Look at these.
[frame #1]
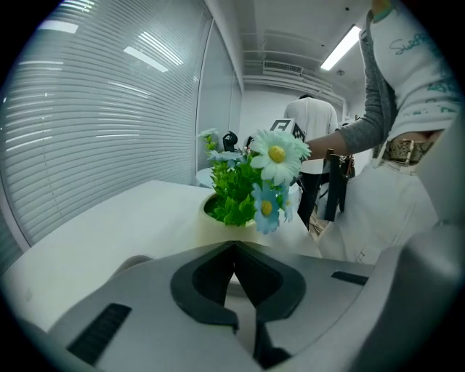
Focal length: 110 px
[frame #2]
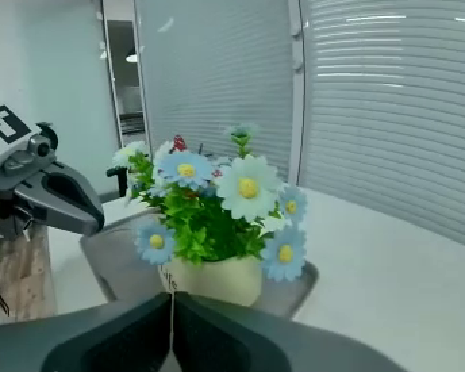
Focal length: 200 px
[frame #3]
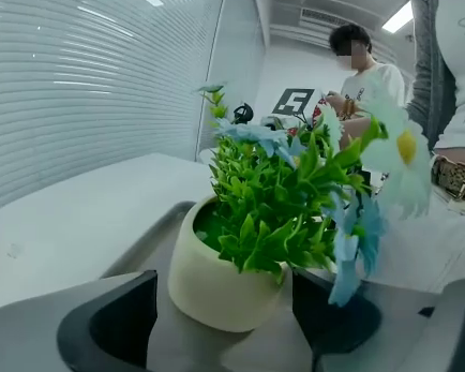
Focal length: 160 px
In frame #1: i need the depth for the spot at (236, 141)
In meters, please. 1.56 m
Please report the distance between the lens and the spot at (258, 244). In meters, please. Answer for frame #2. 0.17 m
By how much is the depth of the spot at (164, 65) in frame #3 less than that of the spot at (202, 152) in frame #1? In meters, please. 0.48 m
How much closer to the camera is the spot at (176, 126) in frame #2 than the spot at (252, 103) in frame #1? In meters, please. 1.42 m
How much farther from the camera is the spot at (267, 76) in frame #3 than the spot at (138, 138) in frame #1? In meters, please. 2.31 m
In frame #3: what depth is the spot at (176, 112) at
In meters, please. 0.79 m
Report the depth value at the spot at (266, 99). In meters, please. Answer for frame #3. 2.84 m
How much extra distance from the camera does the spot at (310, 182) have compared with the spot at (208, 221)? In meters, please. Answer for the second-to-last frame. 0.53 m
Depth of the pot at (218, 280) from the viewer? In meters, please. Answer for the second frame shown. 0.18 m
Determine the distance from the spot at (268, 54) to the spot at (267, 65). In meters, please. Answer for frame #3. 0.25 m
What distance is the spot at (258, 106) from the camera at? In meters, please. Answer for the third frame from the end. 2.53 m
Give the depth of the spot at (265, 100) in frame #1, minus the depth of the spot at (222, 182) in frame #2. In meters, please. 2.35 m
